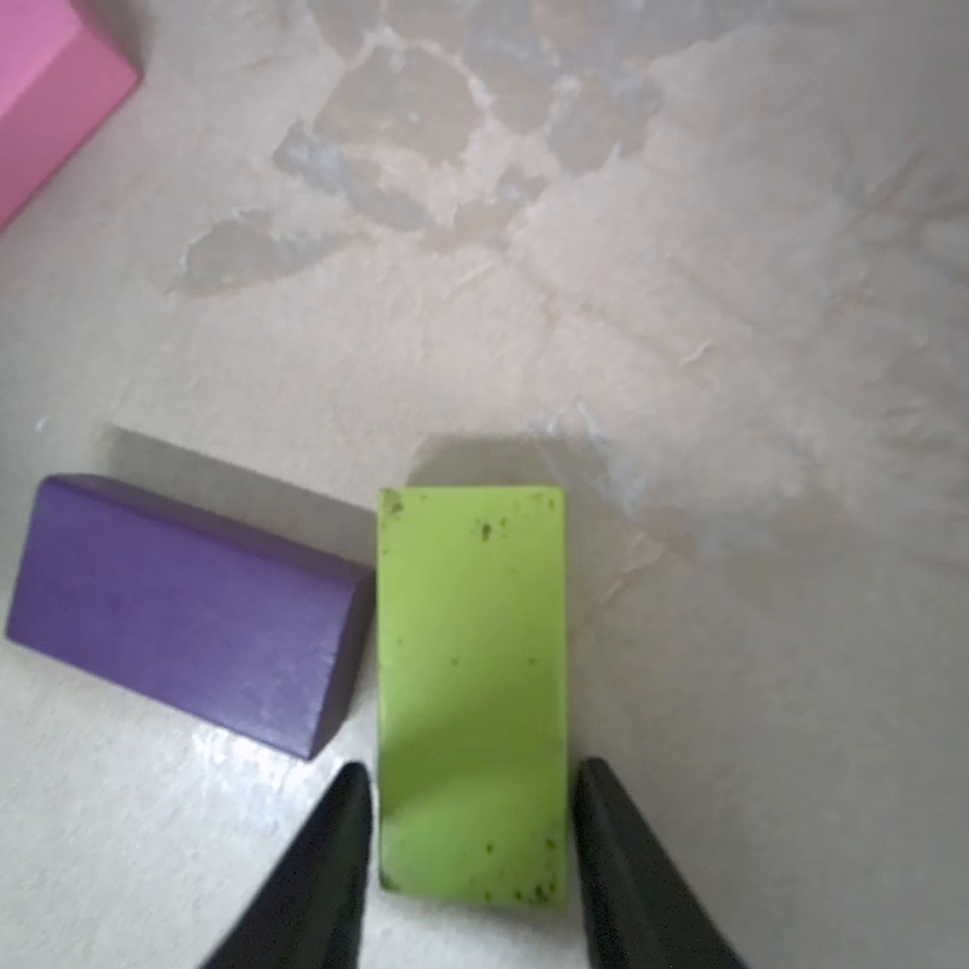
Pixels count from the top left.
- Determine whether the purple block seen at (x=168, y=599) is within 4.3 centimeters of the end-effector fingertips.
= No.
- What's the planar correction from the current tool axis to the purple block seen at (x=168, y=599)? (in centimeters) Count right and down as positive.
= (-5, -3)
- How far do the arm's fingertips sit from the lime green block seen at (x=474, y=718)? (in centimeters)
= 2
